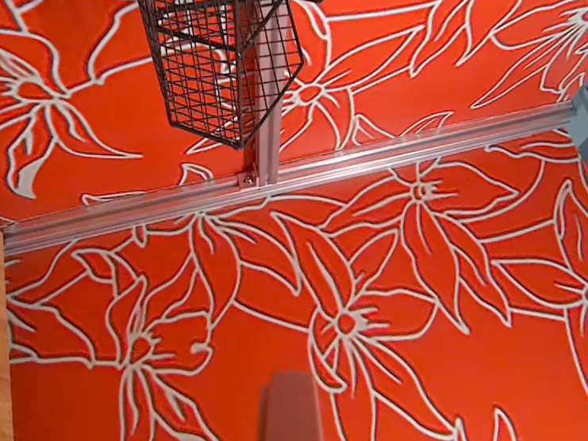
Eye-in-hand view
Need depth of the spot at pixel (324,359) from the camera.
30.5 in

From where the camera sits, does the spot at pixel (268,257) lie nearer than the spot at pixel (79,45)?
no

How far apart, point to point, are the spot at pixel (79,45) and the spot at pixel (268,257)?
16.0 in

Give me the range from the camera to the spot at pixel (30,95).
22.7 in

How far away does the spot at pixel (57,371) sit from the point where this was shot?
29.3 in

